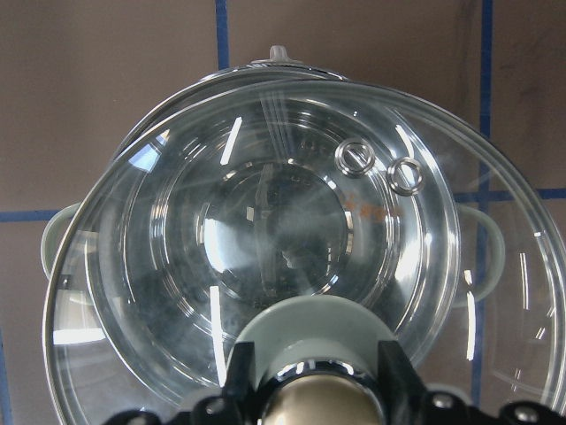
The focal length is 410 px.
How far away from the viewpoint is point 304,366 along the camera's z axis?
13.6 centimetres

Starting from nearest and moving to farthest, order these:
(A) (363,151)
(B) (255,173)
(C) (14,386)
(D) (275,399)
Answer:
(D) (275,399)
(A) (363,151)
(B) (255,173)
(C) (14,386)

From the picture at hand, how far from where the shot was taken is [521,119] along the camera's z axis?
378 millimetres

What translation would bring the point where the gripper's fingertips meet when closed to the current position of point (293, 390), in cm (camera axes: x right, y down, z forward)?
(-0.9, -0.2, -2.8)

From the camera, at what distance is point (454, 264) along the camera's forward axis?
0.886 ft

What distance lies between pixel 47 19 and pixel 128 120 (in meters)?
0.112

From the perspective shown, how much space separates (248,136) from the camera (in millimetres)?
248

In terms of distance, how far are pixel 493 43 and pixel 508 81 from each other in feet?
0.119

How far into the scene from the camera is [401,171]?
10.02 inches

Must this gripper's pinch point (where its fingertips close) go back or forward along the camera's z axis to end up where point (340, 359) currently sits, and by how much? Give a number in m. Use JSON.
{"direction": "back", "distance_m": 0.021}

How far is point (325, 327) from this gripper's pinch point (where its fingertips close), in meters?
0.017

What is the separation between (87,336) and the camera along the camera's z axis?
0.701 ft

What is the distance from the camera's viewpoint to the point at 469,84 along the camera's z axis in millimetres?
373

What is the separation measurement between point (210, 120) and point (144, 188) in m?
0.053

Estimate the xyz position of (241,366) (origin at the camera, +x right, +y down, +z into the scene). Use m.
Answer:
(-0.015, 0.051, 0.135)

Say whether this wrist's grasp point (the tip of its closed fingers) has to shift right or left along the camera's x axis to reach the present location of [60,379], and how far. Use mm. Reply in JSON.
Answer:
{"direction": "left", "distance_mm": 119}

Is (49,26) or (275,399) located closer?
(275,399)

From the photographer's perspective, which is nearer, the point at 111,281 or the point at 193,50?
the point at 111,281

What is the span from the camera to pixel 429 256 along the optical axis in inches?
10.92

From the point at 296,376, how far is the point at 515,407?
0.063 m

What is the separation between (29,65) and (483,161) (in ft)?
1.260

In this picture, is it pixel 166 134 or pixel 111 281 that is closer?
pixel 166 134

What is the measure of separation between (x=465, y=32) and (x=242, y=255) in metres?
0.282

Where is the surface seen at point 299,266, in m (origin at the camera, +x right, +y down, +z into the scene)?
(0.008, 0.041, 0.301)

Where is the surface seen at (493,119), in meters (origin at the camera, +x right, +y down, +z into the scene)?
(0.190, -0.083, 0.377)

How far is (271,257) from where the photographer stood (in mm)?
299

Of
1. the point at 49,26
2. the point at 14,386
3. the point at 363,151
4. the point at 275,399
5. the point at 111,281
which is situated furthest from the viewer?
the point at 14,386
